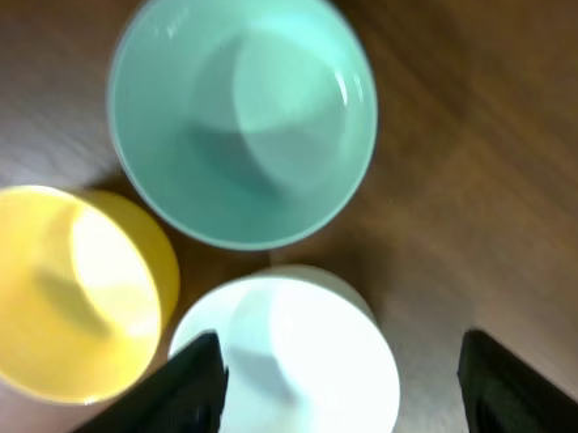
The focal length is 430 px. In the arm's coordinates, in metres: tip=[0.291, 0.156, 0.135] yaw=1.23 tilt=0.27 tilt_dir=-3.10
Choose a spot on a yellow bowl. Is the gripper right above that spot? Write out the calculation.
Yellow bowl: pixel (59, 288)
Spot straight below the gripper: (371, 211)
Gap right in the image ≈ -0.193 m
Gap up in the image ≈ -0.056 m
Image right, in the arm's axes = (cos(yaw), sin(yaw)) = (cos(1.23), sin(1.23)) = (0.334, 0.942)
Image up, in the arm's axes = (-sin(yaw), cos(yaw)) = (-0.942, 0.334)
Move = gap right × image right + gap up × image up = -0.193 × (0.334, 0.942) + (-0.056) × (-0.942, 0.334) = (-0.012, -0.201) m
Goal = tip + move = (0.291, 0.156) + (-0.012, -0.201) = (0.279, -0.045) m
Length of the move = √((-0.012)² + (-0.201)²) = 0.201 m
Lined up (within 0.02 m)? 0.201 ≥ 0.02, so no
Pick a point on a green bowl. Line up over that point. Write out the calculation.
Green bowl: pixel (242, 96)
Spot straight below the gripper: (371, 211)
Gap right in the image ≈ -0.069 m
Gap up in the image ≈ 0.061 m
Image right, in the arm's axes = (cos(yaw), sin(yaw)) = (cos(1.23), sin(1.23)) = (0.334, 0.942)
Image up, in the arm's axes = (-sin(yaw), cos(yaw)) = (-0.942, 0.334)
Move = gap right × image right + gap up × image up = -0.069 × (0.334, 0.942) + 0.061 × (-0.942, 0.334) = (-0.081, -0.045) m
Goal = tip + move = (0.291, 0.156) + (-0.081, -0.045) = (0.210, 0.111) m
Length of the move = √((-0.081)² + (-0.045)²) = 0.093 m
Already lined up (within 0.02 m)? 0.093 ≥ 0.02, so no
